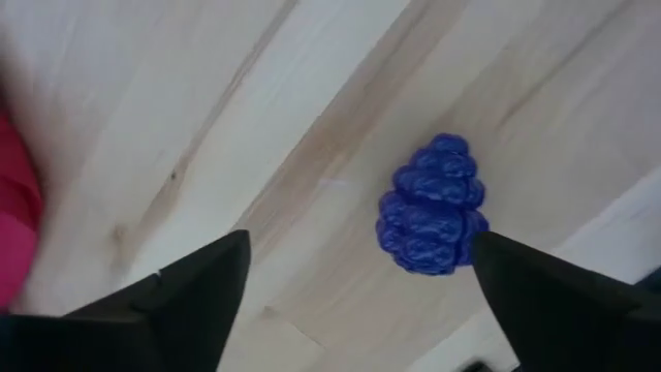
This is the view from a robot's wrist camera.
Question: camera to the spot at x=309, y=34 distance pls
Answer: 0.162 metres

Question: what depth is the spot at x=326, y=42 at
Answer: 0.162 metres

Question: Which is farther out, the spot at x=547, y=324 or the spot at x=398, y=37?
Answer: the spot at x=398, y=37

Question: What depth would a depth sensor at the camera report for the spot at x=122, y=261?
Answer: 0.215 metres

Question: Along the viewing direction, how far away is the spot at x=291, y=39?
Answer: 0.164 metres

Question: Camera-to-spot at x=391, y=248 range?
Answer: 0.148 metres

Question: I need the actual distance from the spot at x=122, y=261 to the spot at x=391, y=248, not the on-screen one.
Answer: 0.177 metres

